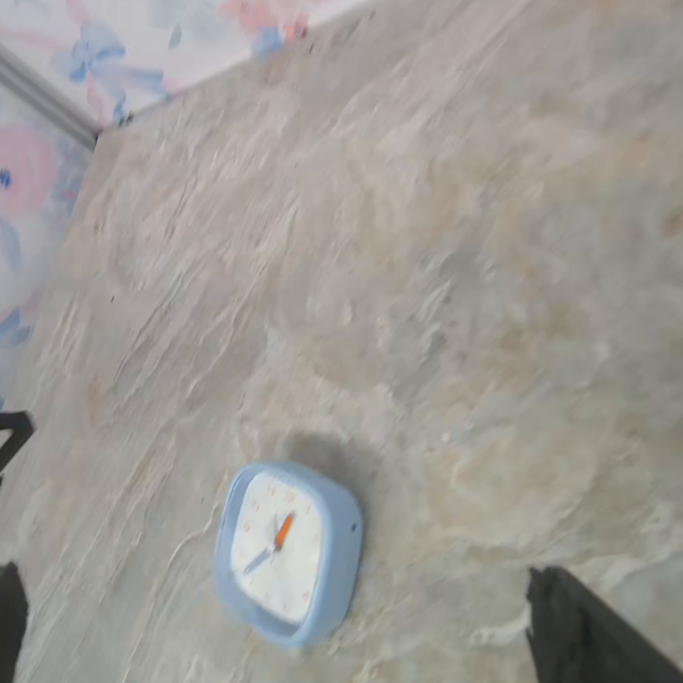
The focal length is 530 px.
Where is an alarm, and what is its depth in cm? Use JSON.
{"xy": [290, 527], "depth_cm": 33.5}
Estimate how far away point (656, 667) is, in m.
0.064
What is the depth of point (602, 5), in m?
0.395
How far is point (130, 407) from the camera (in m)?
0.534
